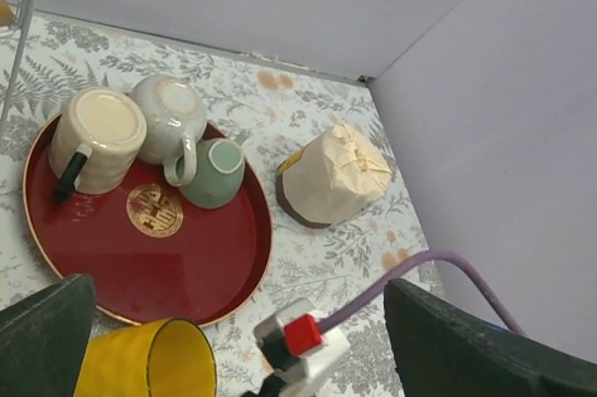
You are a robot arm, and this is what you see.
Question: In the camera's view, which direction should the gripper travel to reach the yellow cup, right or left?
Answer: left

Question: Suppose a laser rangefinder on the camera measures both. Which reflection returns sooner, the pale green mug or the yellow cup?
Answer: the yellow cup

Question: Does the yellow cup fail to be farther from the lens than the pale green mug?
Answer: yes

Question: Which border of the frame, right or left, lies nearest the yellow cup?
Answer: left

